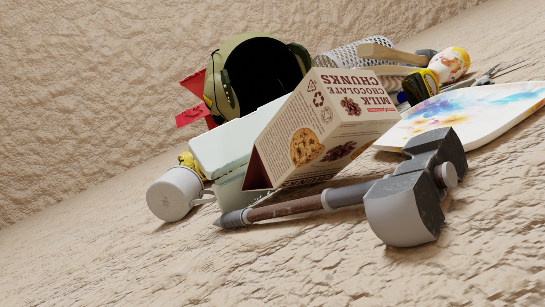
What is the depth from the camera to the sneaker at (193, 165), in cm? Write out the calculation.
Edges: (183, 151), (204, 181)
Real span across the view ≈ 7.9 cm
Span in pixels = √((204 - 183)² + (181 - 151)²) = 37 px
Focal length ≈ 390 px
Distance = focal length × real span / span in pixels = 390 × 7.9 / 37 = 83.3 cm
